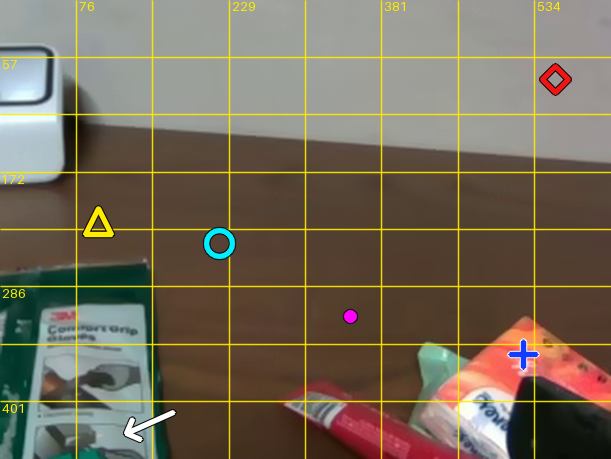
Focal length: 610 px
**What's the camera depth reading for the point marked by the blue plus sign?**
approximately 11.7 inches

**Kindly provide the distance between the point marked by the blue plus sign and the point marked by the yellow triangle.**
approximately 12.1 inches

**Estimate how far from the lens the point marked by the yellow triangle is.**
approximately 17.9 inches

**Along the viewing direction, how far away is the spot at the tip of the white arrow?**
approximately 11.1 inches

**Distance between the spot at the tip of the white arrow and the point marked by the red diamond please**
approximately 19.8 inches

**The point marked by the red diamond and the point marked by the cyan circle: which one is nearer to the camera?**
the point marked by the cyan circle

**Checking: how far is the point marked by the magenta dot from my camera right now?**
approximately 15.7 inches

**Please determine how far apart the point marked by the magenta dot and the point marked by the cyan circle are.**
approximately 4.5 inches

